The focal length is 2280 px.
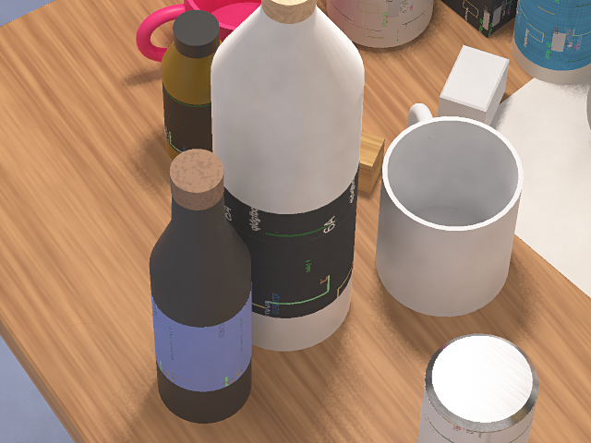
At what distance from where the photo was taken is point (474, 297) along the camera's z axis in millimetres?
1473

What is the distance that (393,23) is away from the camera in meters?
1.583

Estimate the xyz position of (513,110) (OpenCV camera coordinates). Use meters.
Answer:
(0.151, -0.077, 1.581)

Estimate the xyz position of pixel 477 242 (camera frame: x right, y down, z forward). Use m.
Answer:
(0.113, 0.013, 1.418)

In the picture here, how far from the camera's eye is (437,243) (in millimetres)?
1416

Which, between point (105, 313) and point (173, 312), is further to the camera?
point (105, 313)

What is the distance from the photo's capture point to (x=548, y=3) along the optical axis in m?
1.530

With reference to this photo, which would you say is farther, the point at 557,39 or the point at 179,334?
the point at 557,39

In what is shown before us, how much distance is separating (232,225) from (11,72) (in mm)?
292

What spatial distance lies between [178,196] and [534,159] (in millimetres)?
372

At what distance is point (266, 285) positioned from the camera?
140.7 cm

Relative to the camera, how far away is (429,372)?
1321 millimetres

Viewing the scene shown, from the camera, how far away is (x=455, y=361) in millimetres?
1323

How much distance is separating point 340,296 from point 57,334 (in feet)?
0.609

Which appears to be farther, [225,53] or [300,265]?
[300,265]

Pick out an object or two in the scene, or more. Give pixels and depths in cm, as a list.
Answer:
- bottle (189, 82): 147.4 cm

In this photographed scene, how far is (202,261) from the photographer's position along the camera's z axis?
1305 millimetres

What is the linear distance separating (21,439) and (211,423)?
3.547ft
